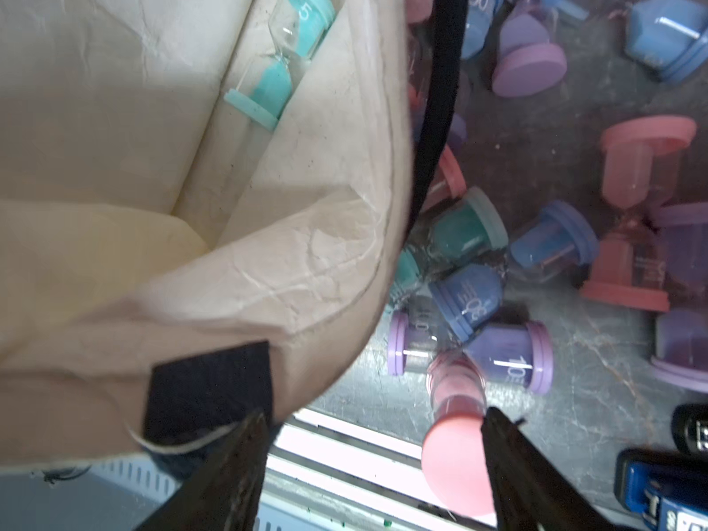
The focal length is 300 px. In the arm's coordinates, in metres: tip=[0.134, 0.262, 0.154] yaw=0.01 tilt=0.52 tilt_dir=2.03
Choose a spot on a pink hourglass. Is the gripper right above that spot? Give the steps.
Pink hourglass: at (454, 427)
Where the gripper would land: (415, 333)
Error right in the picture ≈ 0.026 m
Error up in the picture ≈ -0.020 m
Picture right, in the arm's axes = (cos(yaw), sin(yaw)) = (cos(0.01), sin(0.01)) = (1.000, 0.010)
Picture up, in the arm's axes = (-sin(yaw), cos(yaw)) = (-0.010, 1.000)
Move = error right * picture right + error up * picture up = 0.026 * (1.000, 0.010) + (-0.020) * (-0.010, 1.000) = (0.026, -0.020) m
New position = tip + move = (0.134, 0.262) + (0.026, -0.020) = (0.160, 0.242) m
Length of the move = sqrt(0.026^2 + (-0.020)^2) = 0.033 m
Lined up (within 0.02 m)? 0.033 >= 0.02, so no
